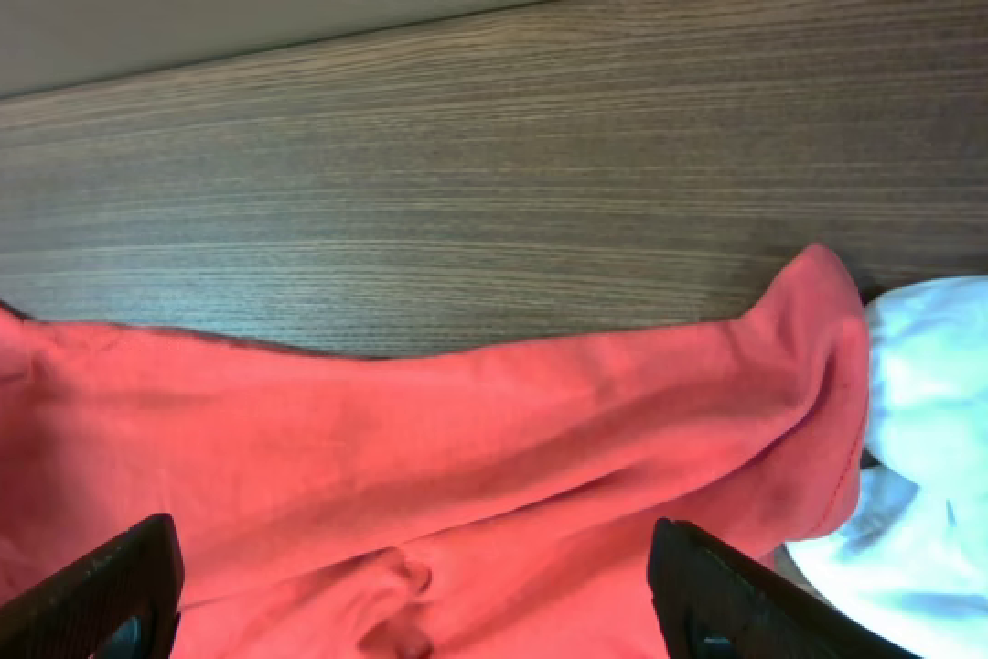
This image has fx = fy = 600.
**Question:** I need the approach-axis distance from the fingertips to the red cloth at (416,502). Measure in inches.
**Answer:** About 5.3 inches.

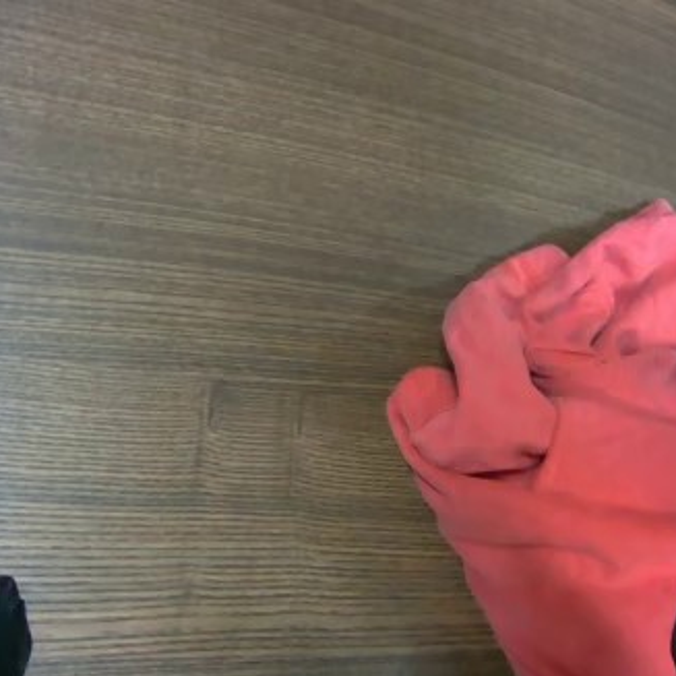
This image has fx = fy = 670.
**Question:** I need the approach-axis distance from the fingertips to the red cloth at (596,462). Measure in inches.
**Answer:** About 5.2 inches.

